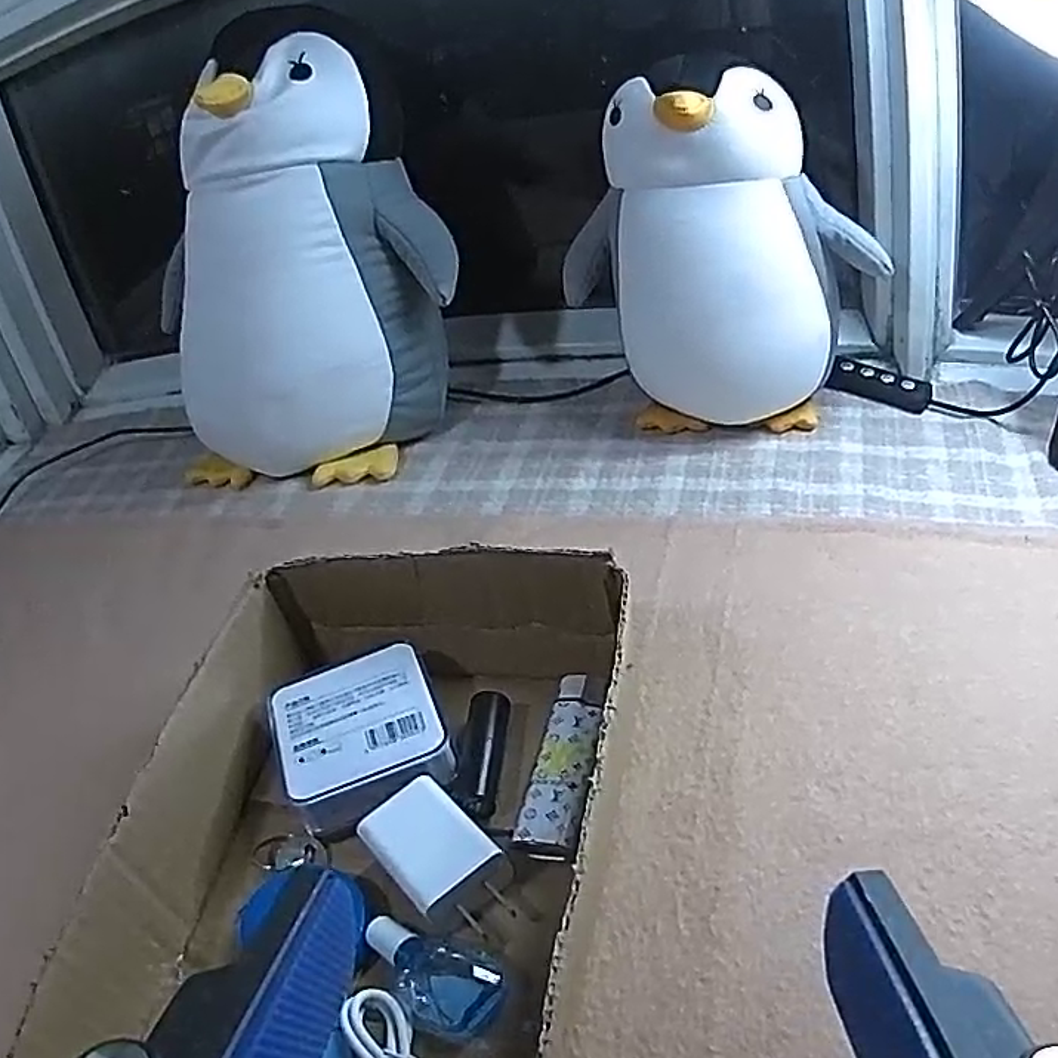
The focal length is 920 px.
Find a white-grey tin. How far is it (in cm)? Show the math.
Location: (361, 734)
Opposite edges: (281, 773), (436, 711)
Size in pixels = sqrt((436 - 281)**2 + (773 - 711)**2) = 167 px
Real size ~ 6.6 cm
Depth = focal length * real size / size in pixels = 920 * 6.6 / 167 = 36.4 cm
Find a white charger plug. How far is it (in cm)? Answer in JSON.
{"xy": [431, 845], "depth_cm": 31.0}
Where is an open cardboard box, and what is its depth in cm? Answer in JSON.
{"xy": [139, 853], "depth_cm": 30.2}
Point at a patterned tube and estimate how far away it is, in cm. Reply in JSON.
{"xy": [557, 779], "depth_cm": 33.4}
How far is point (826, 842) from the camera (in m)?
0.319
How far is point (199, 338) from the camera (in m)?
0.507
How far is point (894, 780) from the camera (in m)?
0.332
